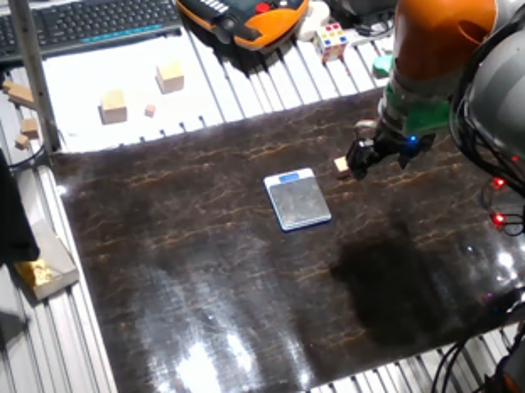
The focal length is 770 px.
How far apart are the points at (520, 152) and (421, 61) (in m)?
0.223
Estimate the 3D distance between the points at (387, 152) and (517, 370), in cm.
45.6
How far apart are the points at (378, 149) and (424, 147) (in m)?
0.099
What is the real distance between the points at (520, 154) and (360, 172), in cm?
46.1
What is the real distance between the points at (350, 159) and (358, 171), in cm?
3.4
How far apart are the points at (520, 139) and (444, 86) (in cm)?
24.4
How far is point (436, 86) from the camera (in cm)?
106.3
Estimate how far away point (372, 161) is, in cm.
127.0
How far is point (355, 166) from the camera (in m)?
1.271
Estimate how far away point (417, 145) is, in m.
1.311
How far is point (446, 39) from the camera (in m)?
0.969
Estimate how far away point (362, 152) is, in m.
1.238
